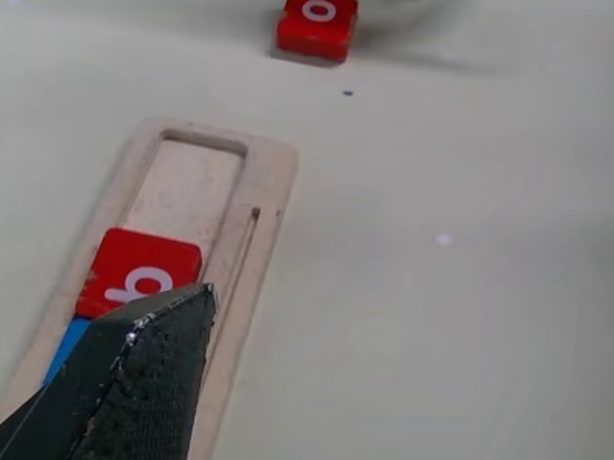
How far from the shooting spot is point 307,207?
8.61 inches

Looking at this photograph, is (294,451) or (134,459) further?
(294,451)

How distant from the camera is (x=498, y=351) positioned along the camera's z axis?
19.2 cm

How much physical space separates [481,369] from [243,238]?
8.9 centimetres

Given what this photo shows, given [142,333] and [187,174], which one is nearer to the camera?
[142,333]

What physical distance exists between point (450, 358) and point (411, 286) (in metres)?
0.028

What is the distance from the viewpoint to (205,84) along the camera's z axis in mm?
243

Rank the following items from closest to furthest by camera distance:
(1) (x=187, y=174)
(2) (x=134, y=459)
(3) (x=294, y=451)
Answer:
(2) (x=134, y=459) < (3) (x=294, y=451) < (1) (x=187, y=174)

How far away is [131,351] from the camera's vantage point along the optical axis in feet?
0.239

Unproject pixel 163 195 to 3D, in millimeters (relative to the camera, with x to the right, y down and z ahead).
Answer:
(-48, -12, 217)

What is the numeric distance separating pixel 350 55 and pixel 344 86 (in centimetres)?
1.8

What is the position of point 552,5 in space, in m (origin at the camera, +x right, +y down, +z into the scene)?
(0.117, -0.107, 0.287)

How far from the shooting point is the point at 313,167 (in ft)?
0.749

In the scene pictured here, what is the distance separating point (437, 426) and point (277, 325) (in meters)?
0.058

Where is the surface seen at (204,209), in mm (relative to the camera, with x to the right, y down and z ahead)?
(-34, -7, 215)

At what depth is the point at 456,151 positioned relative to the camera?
0.236m

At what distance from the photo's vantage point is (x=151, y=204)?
0.704 ft

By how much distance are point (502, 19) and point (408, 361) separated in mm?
174

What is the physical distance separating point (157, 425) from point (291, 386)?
0.356 ft

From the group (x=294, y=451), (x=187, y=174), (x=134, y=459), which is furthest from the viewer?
(x=187, y=174)

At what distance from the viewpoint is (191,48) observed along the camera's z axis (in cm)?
25.2

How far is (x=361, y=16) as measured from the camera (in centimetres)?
27.3

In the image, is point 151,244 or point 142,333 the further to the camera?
point 151,244
